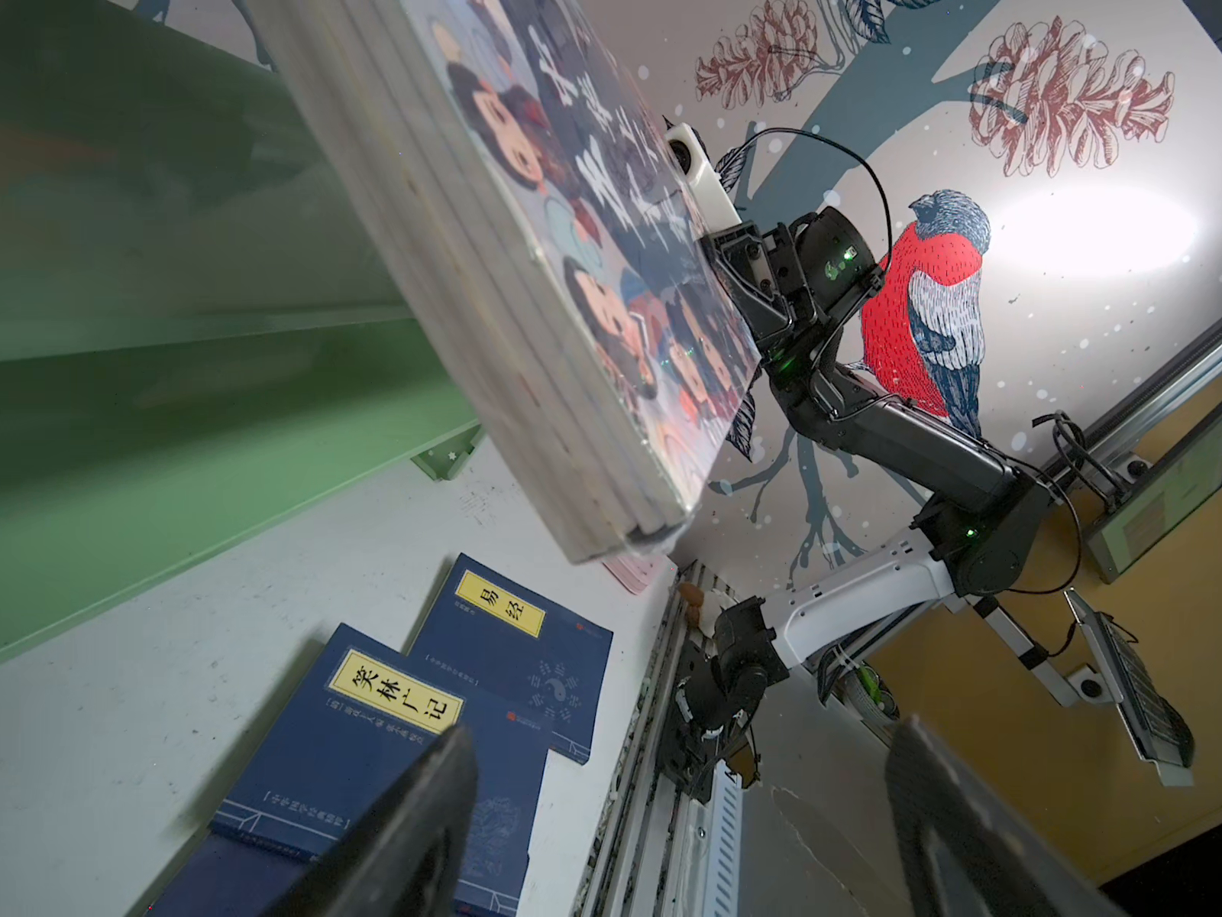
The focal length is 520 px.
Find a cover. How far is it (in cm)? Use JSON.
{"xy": [372, 704], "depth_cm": 36.5}
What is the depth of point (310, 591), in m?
0.41
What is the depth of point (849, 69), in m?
0.68
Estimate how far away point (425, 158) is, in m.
0.08
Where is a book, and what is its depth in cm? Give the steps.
Position in the image: (494, 635)
Edge pixels: (429, 610), (598, 699)
Span in pixels = sqrt((598 - 429)^2 + (699 - 610)^2) = 191 px
Actual span: about 18.4 cm
Distance = focal length * actual span / span in pixels = 520 * 18.4 / 191 = 50.1 cm
